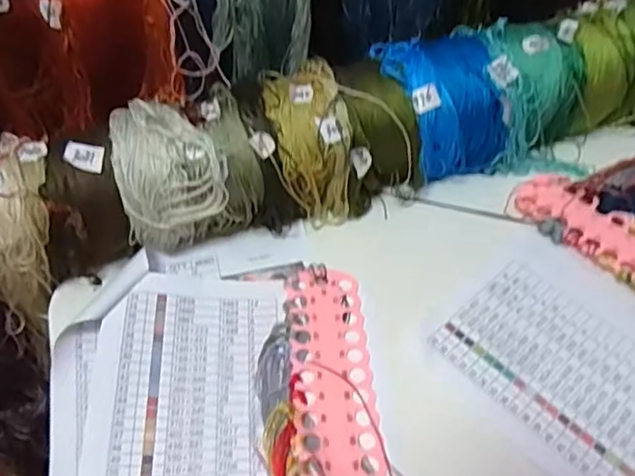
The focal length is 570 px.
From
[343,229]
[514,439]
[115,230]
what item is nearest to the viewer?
[514,439]

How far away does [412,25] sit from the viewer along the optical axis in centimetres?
59.9

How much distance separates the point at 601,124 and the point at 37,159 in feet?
1.651

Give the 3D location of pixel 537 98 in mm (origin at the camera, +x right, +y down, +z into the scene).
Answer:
(186, -118, 490)

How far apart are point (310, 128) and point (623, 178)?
0.957ft

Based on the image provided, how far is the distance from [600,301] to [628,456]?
12.0cm

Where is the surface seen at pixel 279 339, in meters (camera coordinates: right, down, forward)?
(-0.028, 0.075, 0.422)

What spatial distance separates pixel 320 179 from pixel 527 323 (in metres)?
0.196

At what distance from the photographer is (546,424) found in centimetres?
39.1

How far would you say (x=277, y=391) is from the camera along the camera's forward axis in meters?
0.400

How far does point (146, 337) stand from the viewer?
1.356ft

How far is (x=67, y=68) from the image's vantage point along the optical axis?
0.504m

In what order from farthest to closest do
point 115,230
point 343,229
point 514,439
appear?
point 343,229, point 115,230, point 514,439

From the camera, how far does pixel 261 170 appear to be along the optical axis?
0.443m

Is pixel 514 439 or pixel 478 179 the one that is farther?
pixel 478 179

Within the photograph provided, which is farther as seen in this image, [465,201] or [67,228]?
[465,201]

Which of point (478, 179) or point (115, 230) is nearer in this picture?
point (115, 230)

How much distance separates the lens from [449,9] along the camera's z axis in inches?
23.84

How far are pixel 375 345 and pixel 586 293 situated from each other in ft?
0.579

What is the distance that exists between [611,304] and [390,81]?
24.8cm

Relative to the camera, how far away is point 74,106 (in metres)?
0.524

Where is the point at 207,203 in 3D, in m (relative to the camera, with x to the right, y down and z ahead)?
(-0.085, -0.026, 0.435)

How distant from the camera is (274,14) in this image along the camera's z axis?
0.541 metres
